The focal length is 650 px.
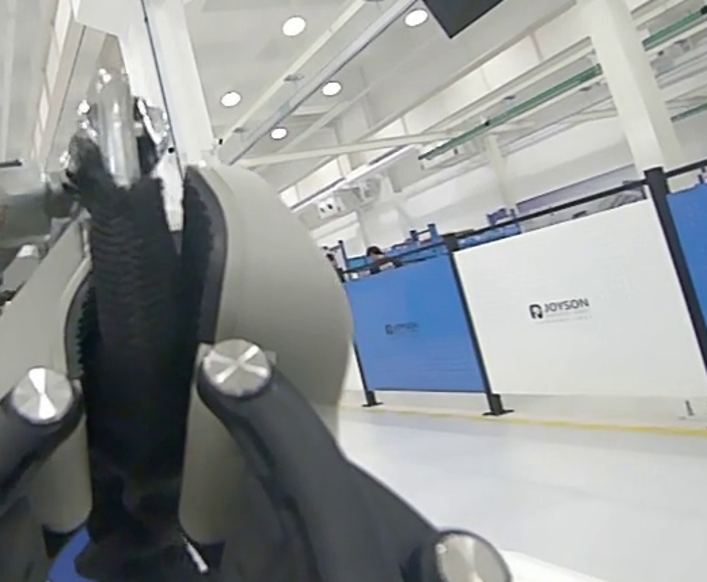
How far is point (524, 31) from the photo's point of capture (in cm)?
519.9

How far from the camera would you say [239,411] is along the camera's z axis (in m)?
0.089

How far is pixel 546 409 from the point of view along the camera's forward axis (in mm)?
4466

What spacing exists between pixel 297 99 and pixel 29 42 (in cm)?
228.5

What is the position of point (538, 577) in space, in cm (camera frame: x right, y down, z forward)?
(15.1, 24.7, 64.5)

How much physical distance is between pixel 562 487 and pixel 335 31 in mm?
3685

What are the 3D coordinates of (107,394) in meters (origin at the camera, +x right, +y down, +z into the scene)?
(-0.040, 0.018, 0.103)

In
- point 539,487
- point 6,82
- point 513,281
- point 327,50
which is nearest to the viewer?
point 539,487

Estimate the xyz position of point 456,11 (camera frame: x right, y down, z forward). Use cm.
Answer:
(53.3, -145.8, 357.0)

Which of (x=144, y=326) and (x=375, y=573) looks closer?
(x=375, y=573)

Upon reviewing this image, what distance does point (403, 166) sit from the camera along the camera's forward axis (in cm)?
579.8

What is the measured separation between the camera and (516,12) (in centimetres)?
504.1

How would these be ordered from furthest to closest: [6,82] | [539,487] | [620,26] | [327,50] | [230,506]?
[327,50] → [6,82] → [620,26] → [539,487] → [230,506]

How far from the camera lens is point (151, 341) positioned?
4.07 inches

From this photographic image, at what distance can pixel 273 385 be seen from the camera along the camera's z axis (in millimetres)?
92

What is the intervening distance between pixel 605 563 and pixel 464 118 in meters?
4.182

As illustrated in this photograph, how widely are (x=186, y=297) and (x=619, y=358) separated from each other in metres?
4.024

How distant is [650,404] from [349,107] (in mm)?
3273

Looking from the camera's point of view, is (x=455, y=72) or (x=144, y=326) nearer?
(x=144, y=326)

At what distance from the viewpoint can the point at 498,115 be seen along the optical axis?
5714 millimetres

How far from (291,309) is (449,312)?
451.7 cm

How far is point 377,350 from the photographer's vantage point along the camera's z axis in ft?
16.897

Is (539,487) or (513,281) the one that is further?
(513,281)
